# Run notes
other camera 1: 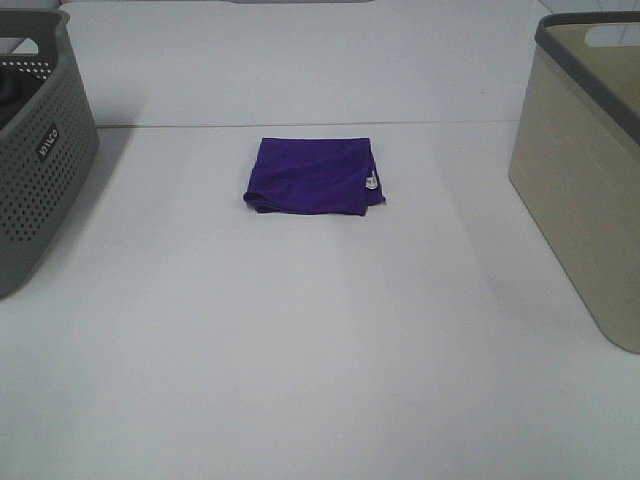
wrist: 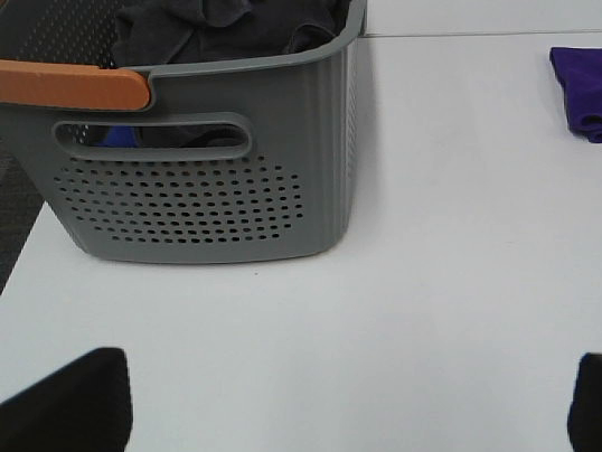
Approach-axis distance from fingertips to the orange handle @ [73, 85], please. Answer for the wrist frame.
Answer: about 0.218 meters
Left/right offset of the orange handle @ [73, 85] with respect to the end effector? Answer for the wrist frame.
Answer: left 0.152 meters
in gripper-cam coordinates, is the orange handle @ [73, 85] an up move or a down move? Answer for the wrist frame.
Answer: up
